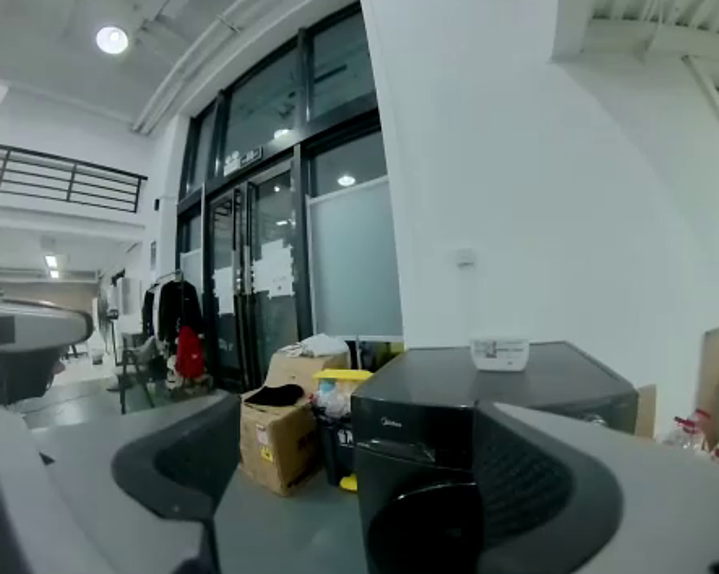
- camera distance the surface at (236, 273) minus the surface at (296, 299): 0.37 m.
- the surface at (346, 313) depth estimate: 1.98 m.
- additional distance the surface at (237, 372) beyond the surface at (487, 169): 1.39 m.
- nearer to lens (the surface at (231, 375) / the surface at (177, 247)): The surface at (231, 375).
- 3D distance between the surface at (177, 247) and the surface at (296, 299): 2.67 m.
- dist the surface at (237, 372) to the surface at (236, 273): 1.13 m.
